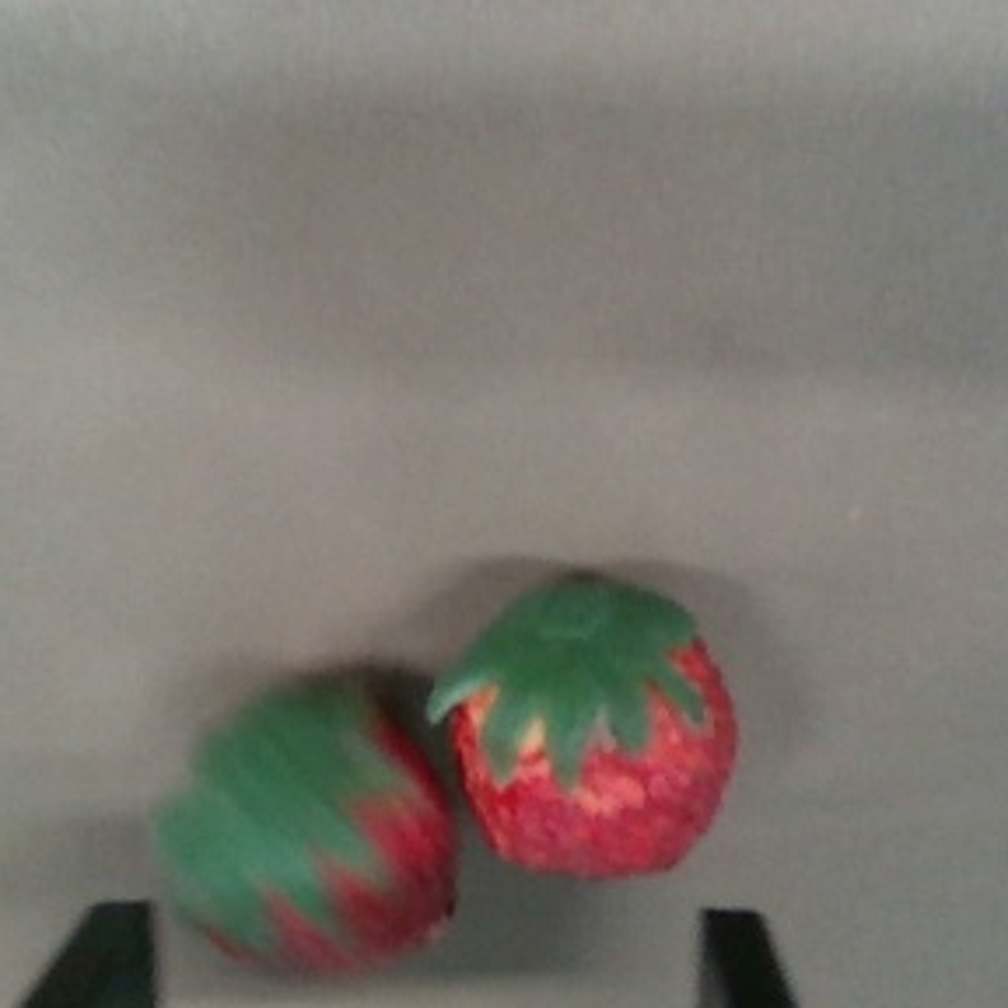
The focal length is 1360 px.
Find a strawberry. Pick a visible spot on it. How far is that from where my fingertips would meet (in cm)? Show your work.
Where the fingertips would meet: at (437, 971), depth ≈ 16.4 cm
Strawberry: at (593, 719), depth ≈ 13.7 cm
Ahead = object depth - fingertip depth = 13.7 - 16.4 = -2.7 cm
Right of the fingertips ≈ 1.8 cm
Down from the fingertips ≈ -3.5 cm
Distance = √(ahead² + right² + down²) = √((-2.7)² + 1.8² + (-3.5)²) = 4.8 cm
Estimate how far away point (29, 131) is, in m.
0.139
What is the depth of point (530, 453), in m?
0.152
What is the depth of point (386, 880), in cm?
14.8
